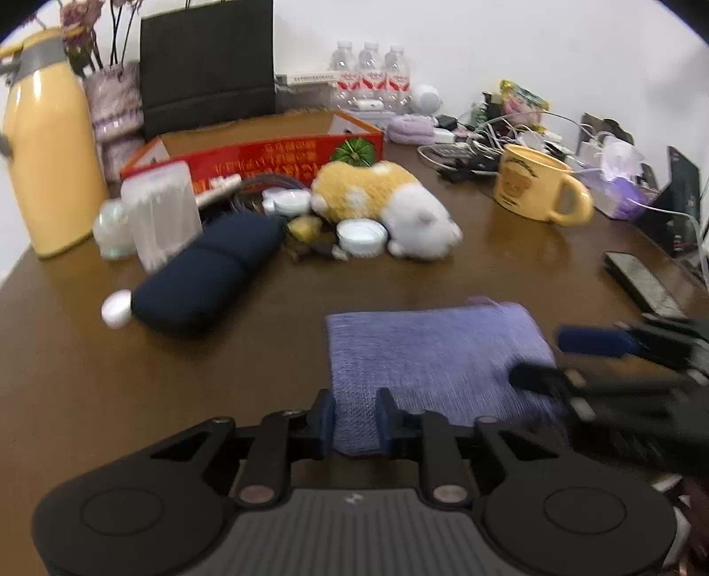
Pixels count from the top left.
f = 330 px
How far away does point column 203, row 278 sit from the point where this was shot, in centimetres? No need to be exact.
20 centimetres
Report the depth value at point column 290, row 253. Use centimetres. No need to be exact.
27 centimetres
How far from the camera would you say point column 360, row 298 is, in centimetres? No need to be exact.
23 centimetres
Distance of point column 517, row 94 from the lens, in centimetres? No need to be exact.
68 centimetres
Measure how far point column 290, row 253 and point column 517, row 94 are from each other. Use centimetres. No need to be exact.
87 centimetres
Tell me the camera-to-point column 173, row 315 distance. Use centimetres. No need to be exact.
18 centimetres
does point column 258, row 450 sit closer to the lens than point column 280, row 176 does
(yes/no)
yes
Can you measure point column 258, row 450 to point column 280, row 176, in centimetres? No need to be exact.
32 centimetres
